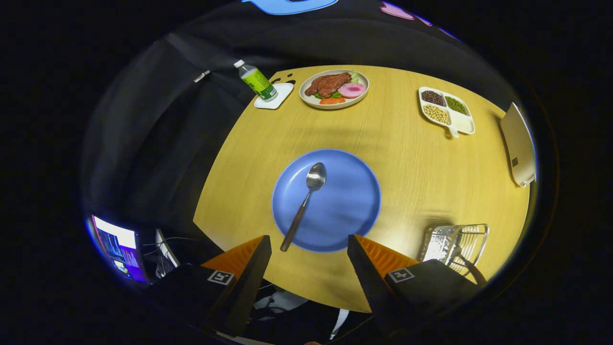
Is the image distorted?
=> Yes, strong fisheye distortion with dark edges.
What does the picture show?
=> A fisheye view from above a gripper shows a wooden table with a spoon on a blue plate, a plate of food, a divided dish, a bottle and a wire basket.
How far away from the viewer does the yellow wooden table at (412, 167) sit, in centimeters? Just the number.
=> 25
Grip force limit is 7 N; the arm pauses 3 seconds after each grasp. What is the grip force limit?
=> 7 N
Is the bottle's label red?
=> No, it's green.
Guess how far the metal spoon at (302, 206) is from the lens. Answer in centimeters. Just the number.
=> 28
